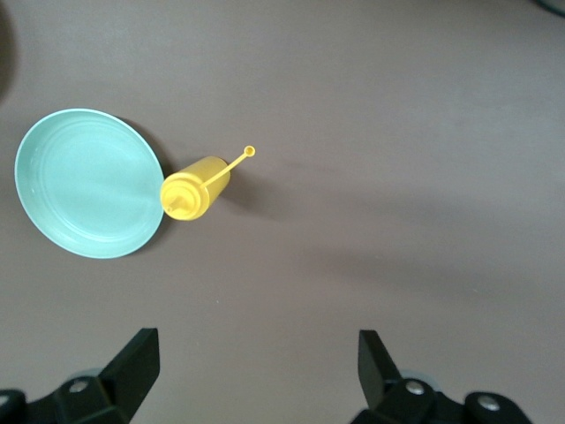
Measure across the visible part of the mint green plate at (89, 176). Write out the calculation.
True size ~ 19.7 cm
Edges: (89, 109), (89, 256)
Size in pixels = 256 - 109 = 147 px
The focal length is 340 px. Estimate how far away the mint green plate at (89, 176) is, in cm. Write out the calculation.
Depth = focal length * true size / size in pixels = 340 * 19.7 / 147 = 45.6 cm
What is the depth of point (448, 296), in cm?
50.0
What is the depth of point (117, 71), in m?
0.428
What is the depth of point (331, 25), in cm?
40.7
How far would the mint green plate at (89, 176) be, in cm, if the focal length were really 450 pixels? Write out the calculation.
Depth = focal length * true size / size in pixels = 450 * 19.7 / 147 = 60.3 cm
